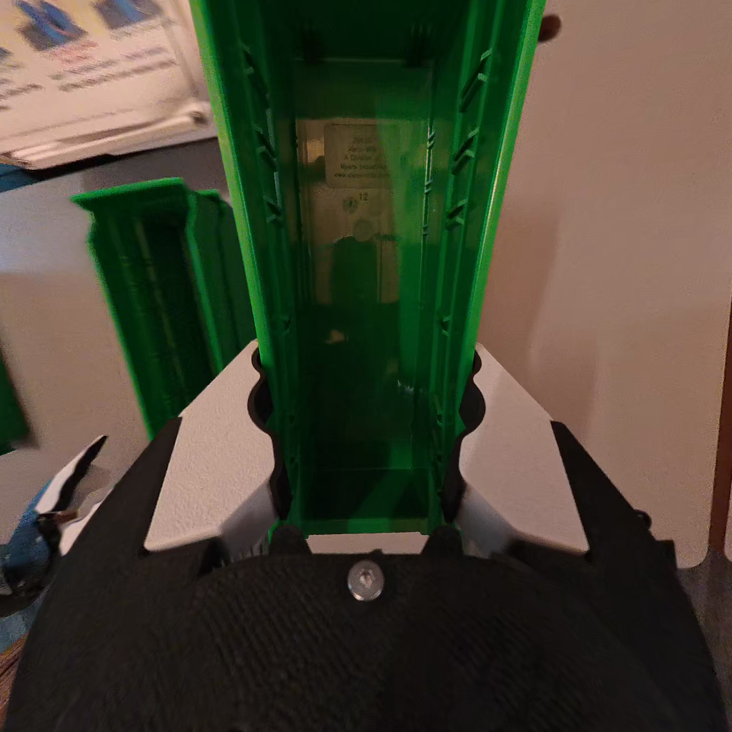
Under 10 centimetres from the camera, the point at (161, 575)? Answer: yes
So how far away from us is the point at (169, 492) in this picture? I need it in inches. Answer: Maybe 2.6 inches.
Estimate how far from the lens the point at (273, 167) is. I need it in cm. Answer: 13.2 centimetres from the camera.
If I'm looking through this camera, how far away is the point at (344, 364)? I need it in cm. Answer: It's 21.0 centimetres away.
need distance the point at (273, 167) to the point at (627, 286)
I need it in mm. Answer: They're about 366 millimetres apart.
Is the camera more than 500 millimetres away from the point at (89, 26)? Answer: no
